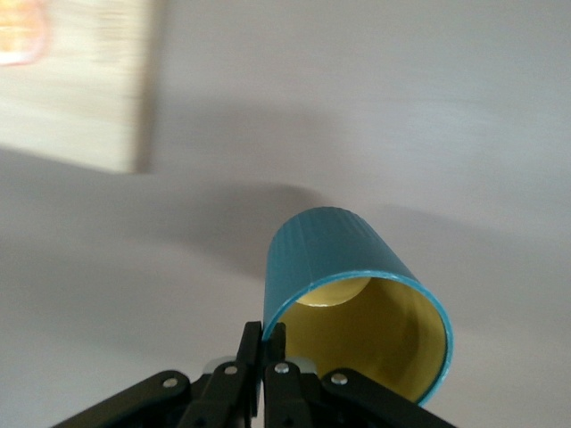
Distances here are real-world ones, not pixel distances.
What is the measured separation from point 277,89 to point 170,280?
21.1 cm

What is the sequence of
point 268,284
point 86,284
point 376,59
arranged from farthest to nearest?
point 86,284 → point 376,59 → point 268,284

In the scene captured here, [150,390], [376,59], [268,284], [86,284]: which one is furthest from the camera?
[86,284]

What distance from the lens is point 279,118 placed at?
11.50 inches

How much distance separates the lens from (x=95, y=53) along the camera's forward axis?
11.04 inches

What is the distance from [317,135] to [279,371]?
21.6cm

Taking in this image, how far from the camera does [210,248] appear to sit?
331 millimetres

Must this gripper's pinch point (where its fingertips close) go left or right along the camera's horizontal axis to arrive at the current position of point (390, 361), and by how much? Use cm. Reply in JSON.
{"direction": "right", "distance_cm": 6.5}

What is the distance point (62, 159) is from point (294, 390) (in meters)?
0.311

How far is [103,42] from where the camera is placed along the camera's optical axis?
0.911 ft

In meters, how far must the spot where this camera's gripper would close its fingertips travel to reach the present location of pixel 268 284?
0.026

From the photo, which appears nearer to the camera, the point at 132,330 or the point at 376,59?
the point at 376,59

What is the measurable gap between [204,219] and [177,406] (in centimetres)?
23.1

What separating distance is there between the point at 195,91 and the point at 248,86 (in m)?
0.046

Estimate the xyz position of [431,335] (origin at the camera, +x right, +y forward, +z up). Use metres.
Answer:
(0.067, 0.160, -0.056)

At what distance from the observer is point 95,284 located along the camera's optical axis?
0.358 m

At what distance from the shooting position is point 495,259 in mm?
301

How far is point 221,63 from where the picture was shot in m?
0.286

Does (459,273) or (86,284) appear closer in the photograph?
(459,273)

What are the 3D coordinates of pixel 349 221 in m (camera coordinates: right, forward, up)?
(0.035, 0.197, -0.004)

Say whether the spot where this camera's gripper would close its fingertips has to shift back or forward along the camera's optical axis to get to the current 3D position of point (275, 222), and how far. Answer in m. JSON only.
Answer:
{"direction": "forward", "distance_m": 0.153}

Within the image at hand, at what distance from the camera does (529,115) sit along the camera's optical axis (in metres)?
0.268

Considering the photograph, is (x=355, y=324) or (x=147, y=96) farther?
(x=147, y=96)

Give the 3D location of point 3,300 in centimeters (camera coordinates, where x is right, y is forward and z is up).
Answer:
(-31.3, 37.6, -9.3)

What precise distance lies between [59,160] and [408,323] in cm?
33.2

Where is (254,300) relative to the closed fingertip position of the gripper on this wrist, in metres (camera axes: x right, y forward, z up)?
(-0.022, 0.176, -0.025)

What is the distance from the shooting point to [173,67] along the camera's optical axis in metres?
0.291
